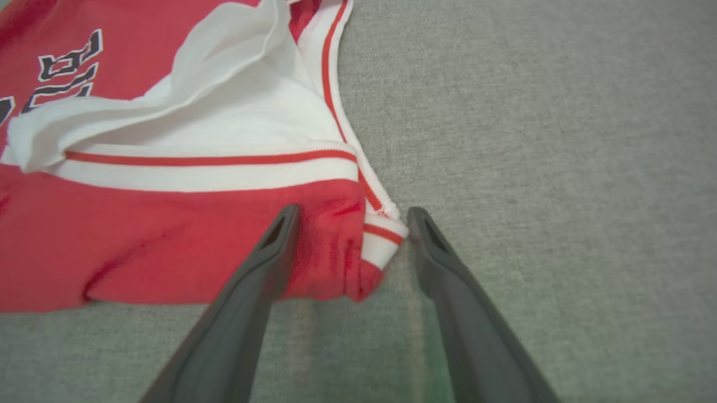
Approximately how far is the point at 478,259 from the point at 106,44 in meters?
0.229

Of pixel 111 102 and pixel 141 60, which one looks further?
pixel 141 60

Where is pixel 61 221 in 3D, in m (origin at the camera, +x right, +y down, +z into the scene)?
(-0.123, 0.010, 0.109)

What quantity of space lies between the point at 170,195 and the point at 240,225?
3.3cm

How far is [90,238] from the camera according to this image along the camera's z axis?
4.18 inches

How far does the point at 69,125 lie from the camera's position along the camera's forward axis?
109 millimetres

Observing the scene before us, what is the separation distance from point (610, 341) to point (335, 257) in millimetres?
94

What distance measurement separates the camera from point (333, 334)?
92 millimetres

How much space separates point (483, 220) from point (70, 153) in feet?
0.573

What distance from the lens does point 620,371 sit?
0.081 m

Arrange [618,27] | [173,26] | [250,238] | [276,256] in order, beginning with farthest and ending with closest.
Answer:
[173,26] > [618,27] > [250,238] > [276,256]

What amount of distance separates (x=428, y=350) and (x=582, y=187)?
0.084 m

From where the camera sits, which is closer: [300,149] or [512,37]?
[300,149]

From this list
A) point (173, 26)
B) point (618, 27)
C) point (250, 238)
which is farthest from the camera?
point (173, 26)

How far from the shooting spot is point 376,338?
0.090 meters

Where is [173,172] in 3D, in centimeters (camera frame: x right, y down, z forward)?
(-7.6, -1.1, 11.2)

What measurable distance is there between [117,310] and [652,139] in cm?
22.6

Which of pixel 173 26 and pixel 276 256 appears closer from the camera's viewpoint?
pixel 276 256

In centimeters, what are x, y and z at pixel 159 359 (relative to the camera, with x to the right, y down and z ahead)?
(-7.0, 5.7, 9.4)

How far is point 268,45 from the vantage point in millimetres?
116

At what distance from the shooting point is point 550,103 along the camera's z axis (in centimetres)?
11.8

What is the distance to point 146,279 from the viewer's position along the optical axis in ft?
0.336

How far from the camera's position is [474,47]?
13.5cm
